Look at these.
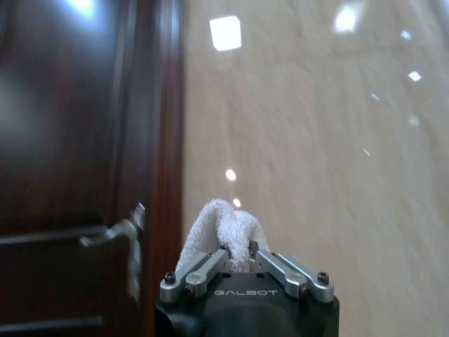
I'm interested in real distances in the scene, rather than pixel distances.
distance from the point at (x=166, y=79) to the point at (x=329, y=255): 37.2 cm.
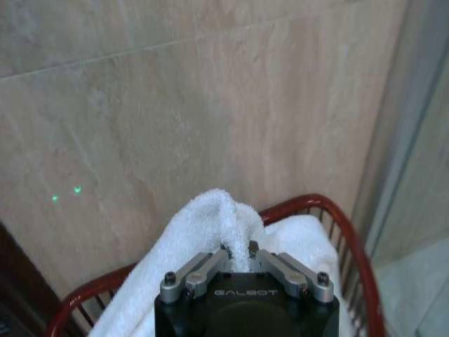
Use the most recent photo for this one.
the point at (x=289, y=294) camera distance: 12.8 cm.
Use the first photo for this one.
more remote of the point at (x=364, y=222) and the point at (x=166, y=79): The point at (x=166, y=79).
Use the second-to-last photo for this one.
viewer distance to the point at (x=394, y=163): 36.9 cm.
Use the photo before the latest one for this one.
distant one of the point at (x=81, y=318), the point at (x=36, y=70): The point at (x=36, y=70).
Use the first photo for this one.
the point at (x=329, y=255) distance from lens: 34.3 cm.
